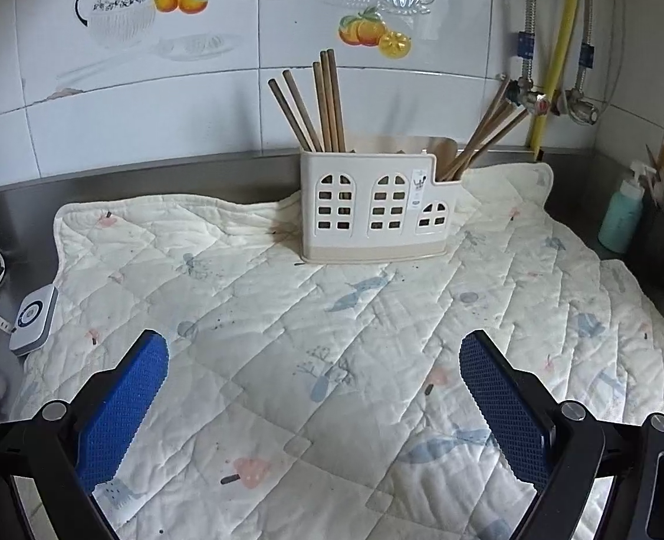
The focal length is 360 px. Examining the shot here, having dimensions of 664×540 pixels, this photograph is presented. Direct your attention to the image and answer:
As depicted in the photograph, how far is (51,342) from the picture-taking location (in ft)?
0.969

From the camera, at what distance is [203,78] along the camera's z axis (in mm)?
374

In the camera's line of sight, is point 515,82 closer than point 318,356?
No

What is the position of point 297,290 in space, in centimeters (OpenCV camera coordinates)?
(-3.8, 2.2, 40.4)

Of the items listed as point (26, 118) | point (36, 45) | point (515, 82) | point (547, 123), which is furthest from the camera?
point (547, 123)

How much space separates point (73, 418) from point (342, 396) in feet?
0.822

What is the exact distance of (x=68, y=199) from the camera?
1.300 feet

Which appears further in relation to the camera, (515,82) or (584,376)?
(515,82)

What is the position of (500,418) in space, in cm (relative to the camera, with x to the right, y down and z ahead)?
(4.6, 4.2, 8.7)

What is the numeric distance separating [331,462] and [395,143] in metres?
0.360

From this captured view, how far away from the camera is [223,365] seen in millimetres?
312

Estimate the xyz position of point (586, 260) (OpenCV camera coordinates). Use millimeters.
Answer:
(387, -3, 455)

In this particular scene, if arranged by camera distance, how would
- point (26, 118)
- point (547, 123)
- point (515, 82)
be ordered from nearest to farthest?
point (26, 118), point (515, 82), point (547, 123)

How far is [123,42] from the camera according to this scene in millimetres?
317

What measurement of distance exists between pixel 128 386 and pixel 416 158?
1.178 feet

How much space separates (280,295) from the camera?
1.295 feet

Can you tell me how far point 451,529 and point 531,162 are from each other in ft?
1.820

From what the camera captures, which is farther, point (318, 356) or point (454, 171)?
point (454, 171)

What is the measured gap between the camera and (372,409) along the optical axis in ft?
0.936

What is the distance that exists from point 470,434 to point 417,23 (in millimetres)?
473

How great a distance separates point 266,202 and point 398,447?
0.312 m

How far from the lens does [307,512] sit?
0.694ft

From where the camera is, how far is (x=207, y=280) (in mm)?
406
